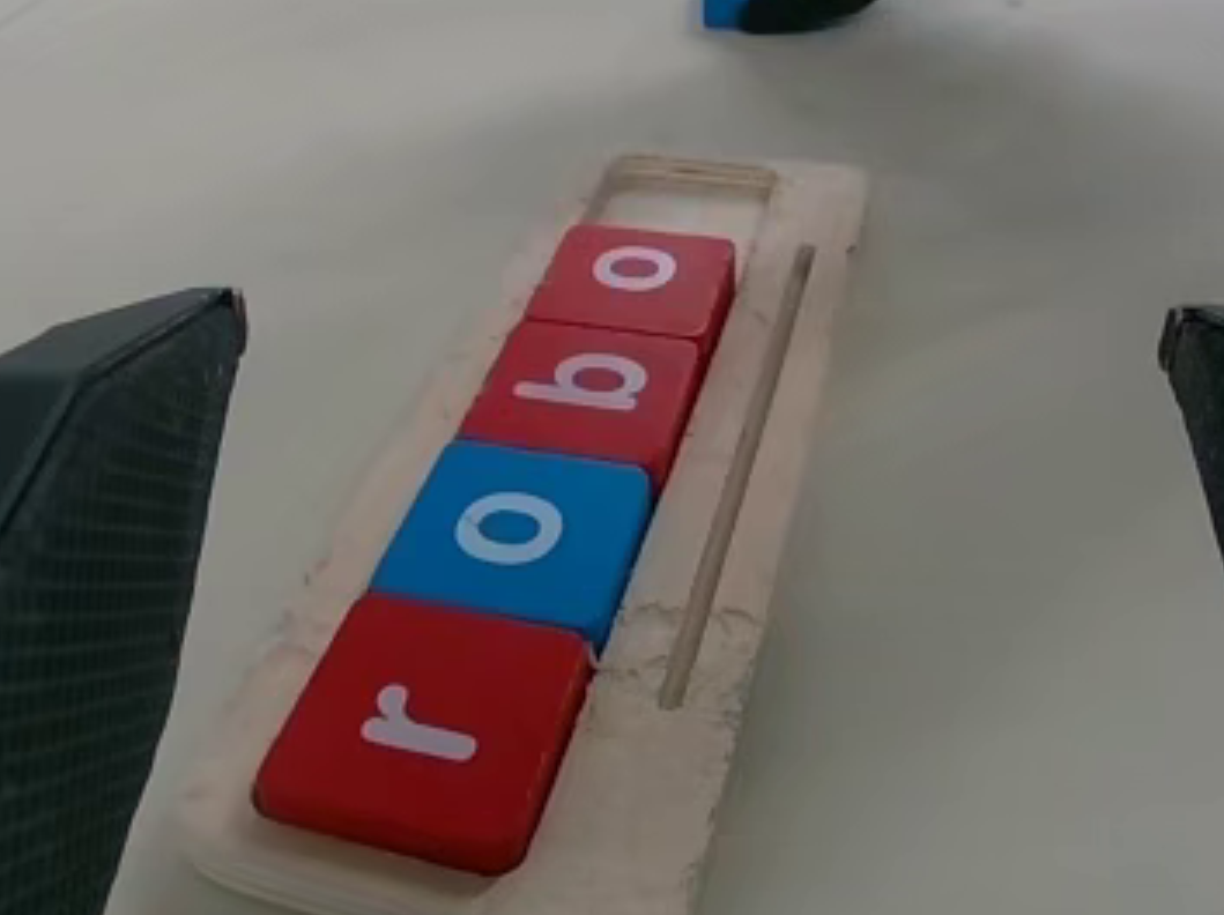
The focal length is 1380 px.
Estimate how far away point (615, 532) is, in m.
0.186
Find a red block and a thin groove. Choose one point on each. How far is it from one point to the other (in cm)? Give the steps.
Red block: pixel (421, 739), depth ~ 15.6 cm
Thin groove: pixel (806, 254), depth ~ 26.1 cm
Gap in the image plane ~ 8.1 cm
Depth gap = 26.1 - 15.6 = 10.5 cm
Total distance = sqrt(gap in the image plane**2 + depth gap**2) = sqrt(8.1**2 + 10.5**2) = 13.3 cm
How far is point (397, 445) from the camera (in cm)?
21.8
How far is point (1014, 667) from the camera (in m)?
0.182
